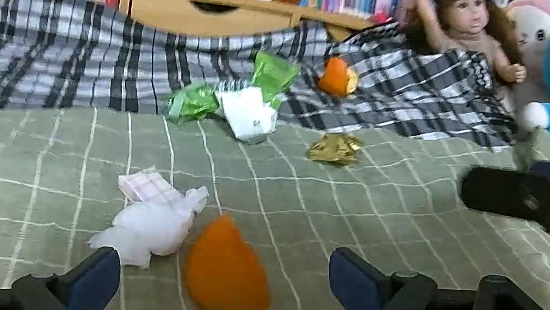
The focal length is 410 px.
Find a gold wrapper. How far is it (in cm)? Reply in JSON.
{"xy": [335, 148], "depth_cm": 33.4}
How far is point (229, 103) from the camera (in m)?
0.329
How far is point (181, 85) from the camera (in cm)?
43.2
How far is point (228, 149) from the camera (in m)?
0.323
